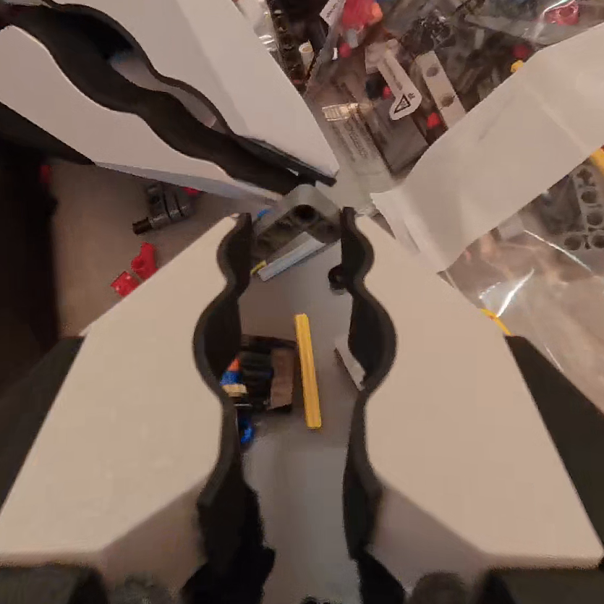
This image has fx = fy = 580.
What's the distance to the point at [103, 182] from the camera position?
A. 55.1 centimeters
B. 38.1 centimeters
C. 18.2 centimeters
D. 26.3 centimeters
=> D. 26.3 centimeters
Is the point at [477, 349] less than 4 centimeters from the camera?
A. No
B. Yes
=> A. No
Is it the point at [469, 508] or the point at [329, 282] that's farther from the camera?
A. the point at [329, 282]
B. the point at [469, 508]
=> A. the point at [329, 282]
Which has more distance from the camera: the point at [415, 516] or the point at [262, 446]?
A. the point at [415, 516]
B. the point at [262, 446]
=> B. the point at [262, 446]
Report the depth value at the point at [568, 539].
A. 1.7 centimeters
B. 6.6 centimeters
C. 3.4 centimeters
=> B. 6.6 centimeters
